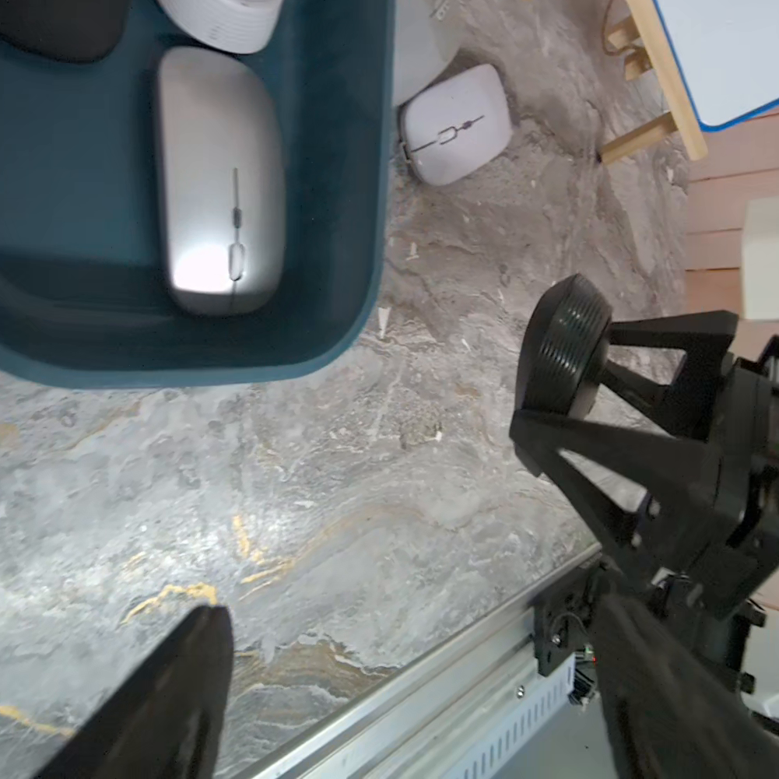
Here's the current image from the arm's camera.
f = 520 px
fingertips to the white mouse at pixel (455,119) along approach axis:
28 centimetres
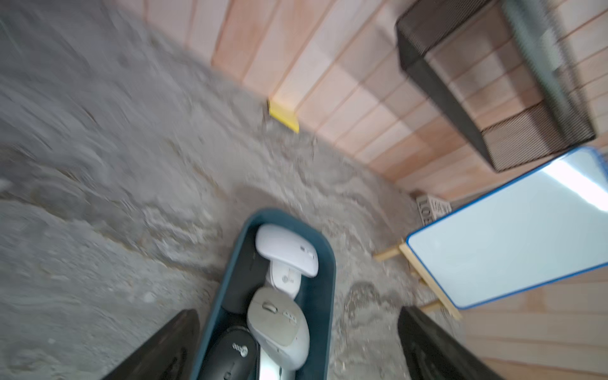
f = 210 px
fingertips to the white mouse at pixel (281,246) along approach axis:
18 centimetres
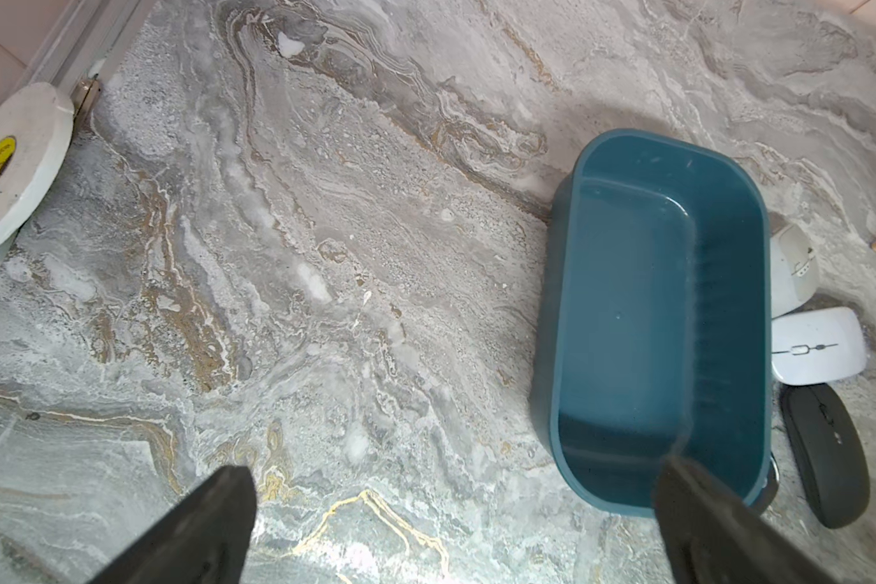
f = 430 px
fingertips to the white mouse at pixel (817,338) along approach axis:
23 centimetres
